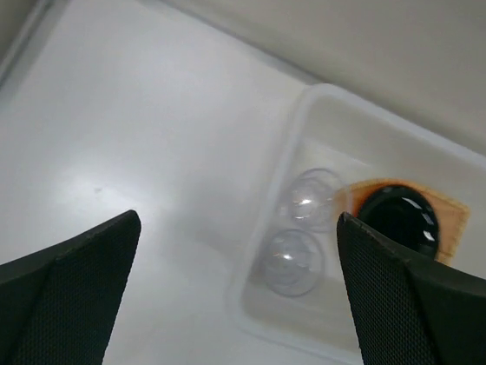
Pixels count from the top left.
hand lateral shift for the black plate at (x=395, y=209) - Right by 22.8 cm.
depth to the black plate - 52.2 cm.
